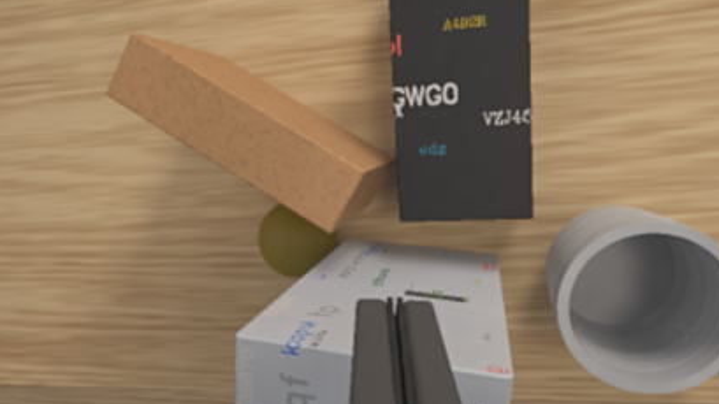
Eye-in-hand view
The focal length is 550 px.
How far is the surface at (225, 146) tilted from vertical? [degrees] 90°.
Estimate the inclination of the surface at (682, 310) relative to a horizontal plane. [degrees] 87°.
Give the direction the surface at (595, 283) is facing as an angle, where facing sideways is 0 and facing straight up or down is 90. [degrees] 90°.
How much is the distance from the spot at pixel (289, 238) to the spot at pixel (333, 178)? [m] 0.066 metres.
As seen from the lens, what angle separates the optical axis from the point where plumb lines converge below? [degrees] 14°.
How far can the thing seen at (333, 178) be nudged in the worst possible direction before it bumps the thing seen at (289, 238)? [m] 0.010 metres.
